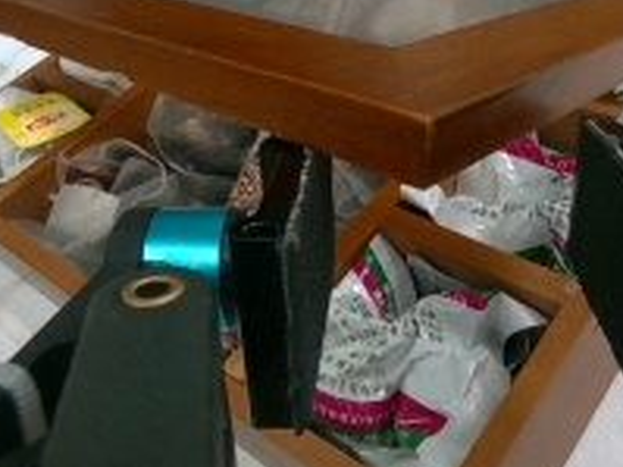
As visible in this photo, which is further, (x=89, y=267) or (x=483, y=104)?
(x=89, y=267)

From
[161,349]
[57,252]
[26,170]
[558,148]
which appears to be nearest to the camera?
[161,349]

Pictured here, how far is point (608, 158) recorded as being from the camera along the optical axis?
0.09 meters

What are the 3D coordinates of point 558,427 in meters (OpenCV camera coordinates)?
(0.059, 0.046, 0.156)

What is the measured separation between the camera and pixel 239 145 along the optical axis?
231 millimetres

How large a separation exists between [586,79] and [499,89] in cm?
2.7

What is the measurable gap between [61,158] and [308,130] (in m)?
0.18

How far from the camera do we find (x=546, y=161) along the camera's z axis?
0.600ft

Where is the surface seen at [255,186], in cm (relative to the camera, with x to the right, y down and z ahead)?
(-0.7, -0.6, 8.8)

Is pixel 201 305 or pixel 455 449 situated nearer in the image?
pixel 201 305

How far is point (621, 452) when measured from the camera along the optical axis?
0.17 metres

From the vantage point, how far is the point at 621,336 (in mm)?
88

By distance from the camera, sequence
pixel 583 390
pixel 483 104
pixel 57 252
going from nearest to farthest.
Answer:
pixel 483 104 → pixel 583 390 → pixel 57 252

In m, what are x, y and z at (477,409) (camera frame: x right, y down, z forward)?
(0.036, 0.038, 0.143)

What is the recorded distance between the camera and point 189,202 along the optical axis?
0.784ft

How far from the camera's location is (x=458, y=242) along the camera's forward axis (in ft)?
0.55

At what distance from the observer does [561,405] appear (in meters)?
0.15

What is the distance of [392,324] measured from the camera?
0.526 ft

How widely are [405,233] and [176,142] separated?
0.10 metres

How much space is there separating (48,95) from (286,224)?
0.772ft

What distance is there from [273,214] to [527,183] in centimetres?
11.9

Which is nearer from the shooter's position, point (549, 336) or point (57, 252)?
point (549, 336)

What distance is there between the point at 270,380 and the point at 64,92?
235 millimetres
